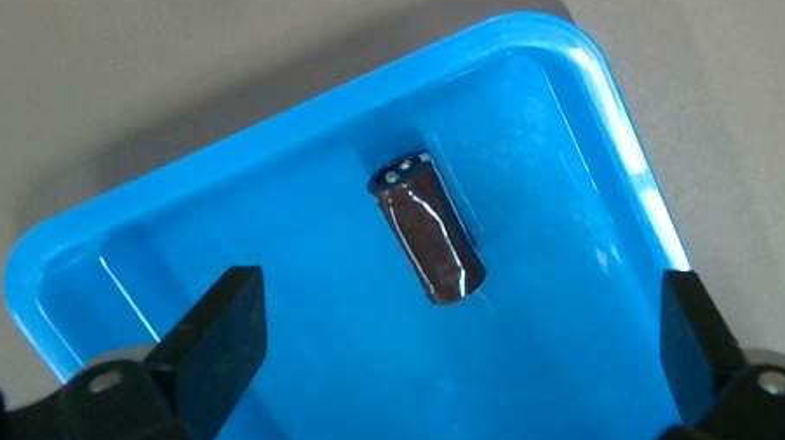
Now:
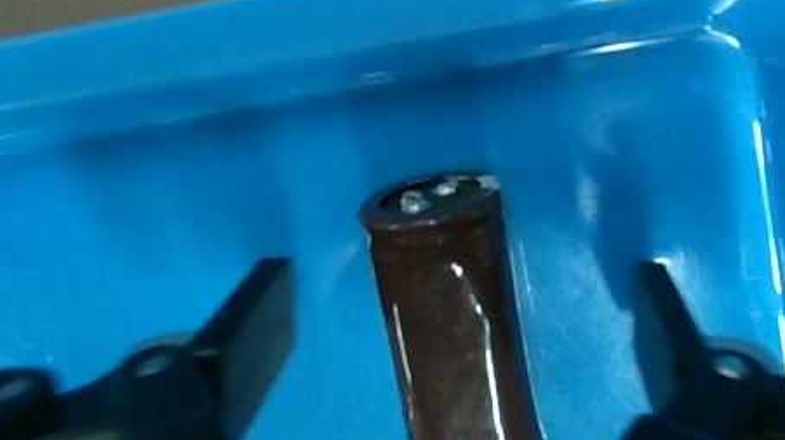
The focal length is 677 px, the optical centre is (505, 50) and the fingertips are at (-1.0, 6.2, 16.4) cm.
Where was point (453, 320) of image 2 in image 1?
[424, 224]
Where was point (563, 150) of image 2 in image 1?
[459, 126]
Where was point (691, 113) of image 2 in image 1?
[515, 92]
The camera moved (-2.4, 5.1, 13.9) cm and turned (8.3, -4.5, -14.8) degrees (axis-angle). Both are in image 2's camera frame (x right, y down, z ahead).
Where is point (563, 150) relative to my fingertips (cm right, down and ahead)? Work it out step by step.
Same point in image 1: (459, 126)
Lens distortion: small
With the camera's turn undone = (459, 126) rotated by (-8.3, 4.5, 14.8) degrees = (480, 218)
Shift in x = 480 − 563 = -83 px
Pixels from centre = 480 − 505 = -25 px
Depth = (focal length × move right − pixels from centre × move ahead) ÷ shift = (677 × (-2.4) − (-25) × 13.9) ÷ (-83) = (-1624.8 − (-347.5)) ÷ (-83) = -1277.3 ÷ (-83) = 15.4 cm
Right of the camera = (x − centre x) × depth ÷ focal length = (563 − 505) × 15.4 ÷ 677 = 1.3 cm
Down from the camera = (y − centre y) × depth ÷ focal length = (150 − 50) × 15.4 ÷ 677 = 2.3 cm
Offset = (right, down, depth) − fingertips = (1.3, 2.3, 15.4) − (-1.0, 6.2, 16.4) = (2.3, -3.9, -1.0) cm
If I closed now, would that point be between the fingertips? no
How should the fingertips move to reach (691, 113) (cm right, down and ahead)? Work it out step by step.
Same point in image 1: (515, 92)
Lens distortion: small
With the camera's turn undone = (515, 92) rotated by (-8.3, 4.5, 14.8) degrees = (544, 199)
Shift in x = 544 − 691 = -147 px
Pixels from centre = 544 − 505 = 39 px
Depth = (focal length × move right − pixels from centre × move ahead) ÷ shift = (677 × (-2.4) − 39 × 13.9) ÷ (-147) = (-1624.8 − 542.1) ÷ (-147) = -2166.9 ÷ (-147) = 14.7 cm
Right of the camera = (x − centre x) × depth ÷ focal length = (691 − 505) × 14.7 ÷ 677 = 4.0 cm
Down from the camera = (y − centre y) × depth ÷ focal length = (113 − 50) × 14.7 ÷ 677 = 1.4 cm
Offset = (right, down, depth) − fingertips = (4.0, 1.4, 14.7) − (-1.0, 6.2, 16.4) = (5.0, -4.8, -1.7) cm
If I closed now, would that point be between the fingertips? no
